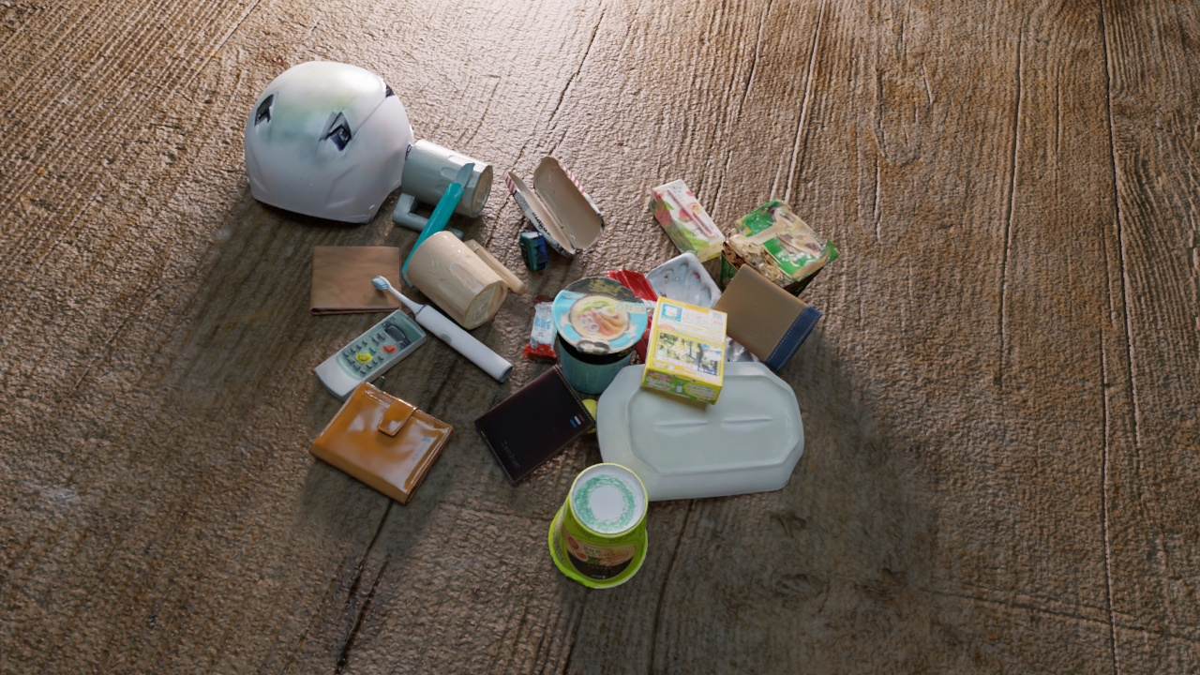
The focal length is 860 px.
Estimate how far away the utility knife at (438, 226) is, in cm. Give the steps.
Edges: (472, 162), (403, 281)
Real span across the line of sight: about 18.2 cm
Span in the image = sqrt((472 - 403)^2 + (281 - 162)^2) = 138 px
Depth = focal length * real span / span in the image = 860 * 18.2 / 138 = 113.4 cm
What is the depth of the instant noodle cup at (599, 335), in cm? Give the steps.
Edges: (597, 276), (597, 395)
Real span across the line of sight: about 14.3 cm
Span in the image = 395 - 276 = 119 px
Depth = focal length * real span / span in the image = 860 * 14.3 / 119 = 103.3 cm
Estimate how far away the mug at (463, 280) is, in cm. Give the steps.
Edges: (419, 247), (496, 313)
Real span across the line of sight: about 13.1 cm
Span in the image = sqrt((496 - 419)^2 + (313 - 247)^2) = 101 px
Depth = focal length * real span / span in the image = 860 * 13.1 / 101 = 111.5 cm
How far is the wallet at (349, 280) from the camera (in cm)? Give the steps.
Edges: (311, 280), (400, 280)
Real span across the line of sight: about 11.7 cm
Span in the image = 400 - 311 = 89 px
Depth = focal length * real span / span in the image = 860 * 11.7 / 89 = 113.1 cm
